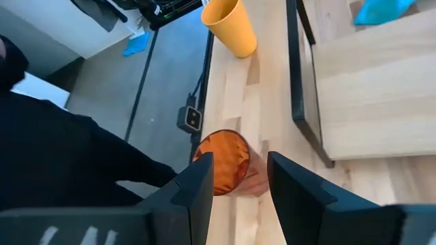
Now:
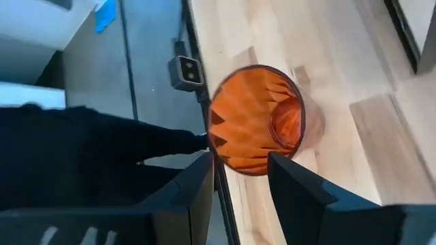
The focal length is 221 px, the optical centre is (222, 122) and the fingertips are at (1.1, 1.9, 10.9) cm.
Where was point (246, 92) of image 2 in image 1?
[224, 145]
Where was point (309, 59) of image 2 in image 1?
[272, 138]
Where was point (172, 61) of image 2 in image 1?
[182, 108]
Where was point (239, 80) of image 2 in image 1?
[221, 136]
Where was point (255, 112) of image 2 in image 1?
[228, 161]
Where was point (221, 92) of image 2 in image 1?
[208, 140]
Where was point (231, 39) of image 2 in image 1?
[227, 107]
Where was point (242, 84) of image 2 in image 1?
[223, 139]
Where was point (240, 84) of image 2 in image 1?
[222, 139]
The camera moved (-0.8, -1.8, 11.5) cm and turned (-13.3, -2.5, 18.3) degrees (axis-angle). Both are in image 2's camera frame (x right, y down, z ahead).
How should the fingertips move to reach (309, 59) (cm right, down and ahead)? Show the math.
Match in image 1: (272, 138)
Lens distortion: small
Corrected for the turn = (272, 138) rotated by (13.3, 2.5, -18.3) degrees = (277, 68)
Shift in x = 277 − 309 = -32 px
Pixels from centre = 277 − 222 = 55 px
Depth = (focal length × move right − pixels from centre × move ahead) ÷ shift = (221 × (-0.8) − 55 × 11.5) ÷ (-32) = (-176.8 − 632.5) ÷ (-32) = -809.3 ÷ (-32) = 25.3 cm
Right of the camera = (x − centre x) × depth ÷ focal length = (309 − 222) × 25.3 ÷ 221 = 10.0 cm
Down from the camera = (y − centre y) × depth ÷ focal length = (59 − 122) × 25.3 ÷ 221 = -7.2 cm
Offset = (right, down, depth) − fingertips = (10.0, -7.2, 25.3) − (1.1, 1.9, 10.9) = (8.9, -9.1, 14.4) cm
Between the fingers? no
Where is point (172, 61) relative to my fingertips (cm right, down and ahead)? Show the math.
Match in image 1: (182, 108)
Lens distortion: small
Corrected for the turn = (182, 108) rotated by (13.3, 2.5, -18.3) degrees = (180, 68)
Shift in x = 180 − 172 = 8 px, too small to triangulate
Depth ≈ 33.1 cm
Right of the camera = (x − centre x) × depth ÷ focal length = (172 − 222) × 33.1 ÷ 221 = -7.5 cm
Down from the camera = (y − centre y) × depth ÷ focal length = (61 − 122) × 33.1 ÷ 221 = -9.1 cm
Offset = (right, down, depth) − fingertips = (-7.5, -9.1, 33.1) − (1.1, 1.9, 10.9) = (-8.6, -11.0, 22.2) cm
Between the fingers? no
